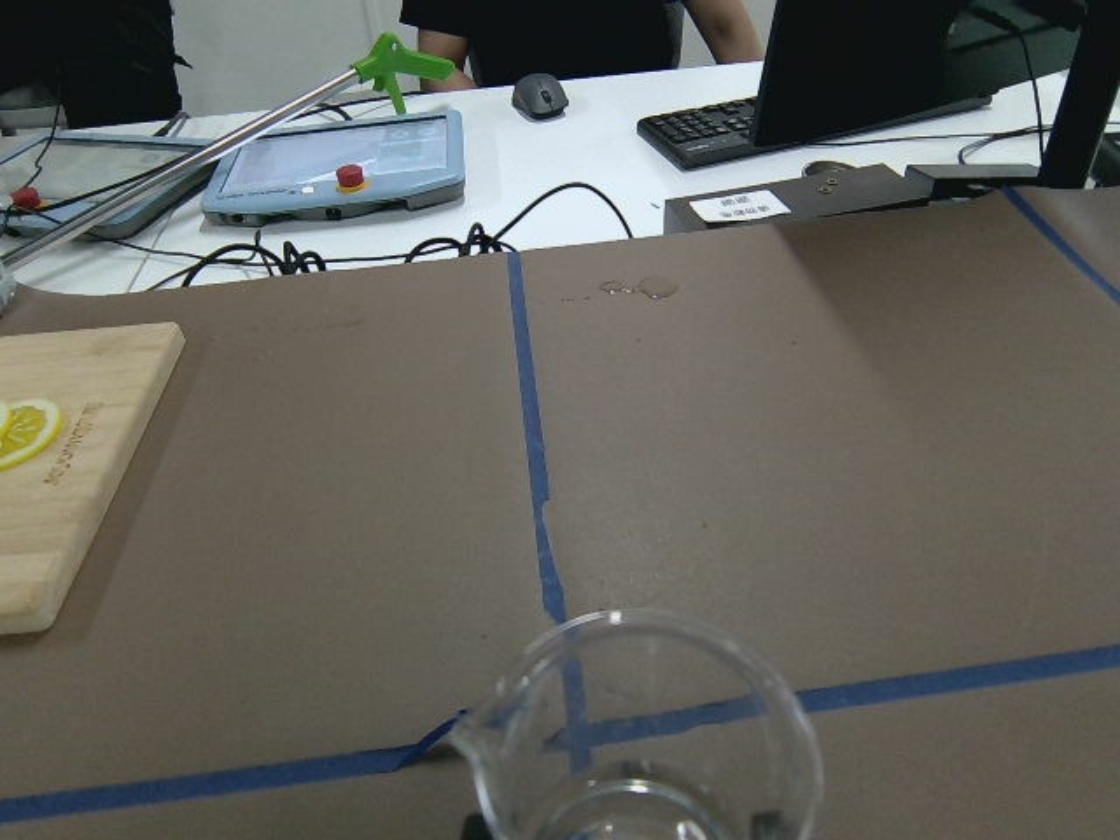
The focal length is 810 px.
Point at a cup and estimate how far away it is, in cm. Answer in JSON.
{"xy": [636, 725], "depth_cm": 29.3}
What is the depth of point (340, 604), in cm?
38.4
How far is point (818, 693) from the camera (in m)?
0.34
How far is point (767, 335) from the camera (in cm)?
52.9
